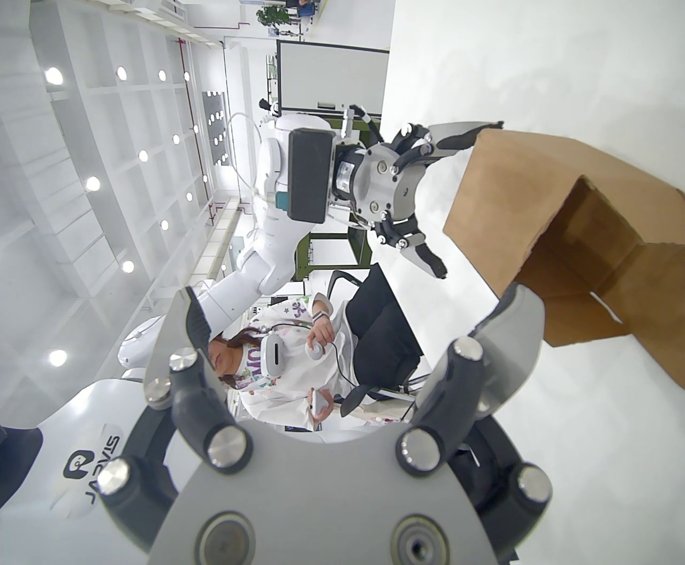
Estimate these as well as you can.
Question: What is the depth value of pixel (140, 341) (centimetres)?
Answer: roughly 45.9 centimeters

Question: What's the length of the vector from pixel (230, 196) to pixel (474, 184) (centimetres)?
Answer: roughly 698.4 centimeters

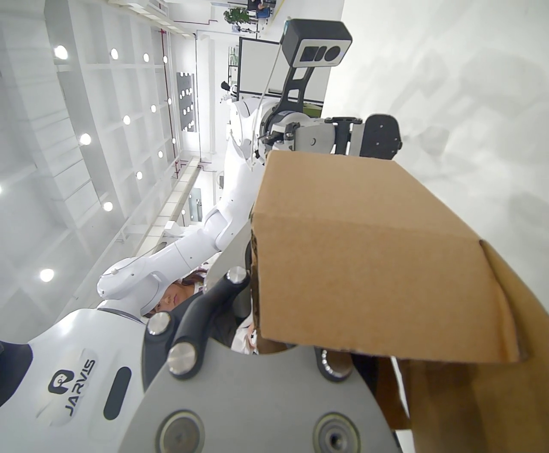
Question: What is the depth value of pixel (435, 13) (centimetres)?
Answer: roughly 20.2 centimeters

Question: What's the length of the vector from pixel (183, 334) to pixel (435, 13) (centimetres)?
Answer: roughly 36.9 centimeters

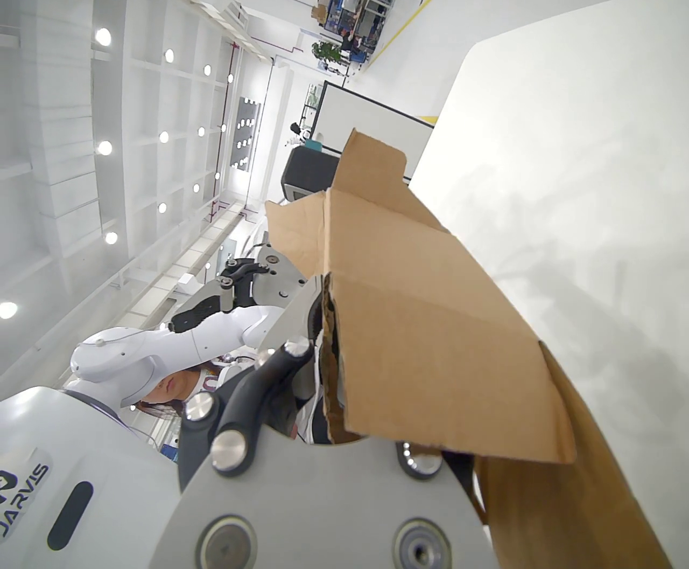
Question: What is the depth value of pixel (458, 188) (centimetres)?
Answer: roughly 37.6 centimeters

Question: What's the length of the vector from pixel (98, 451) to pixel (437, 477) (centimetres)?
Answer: roughly 44.4 centimeters

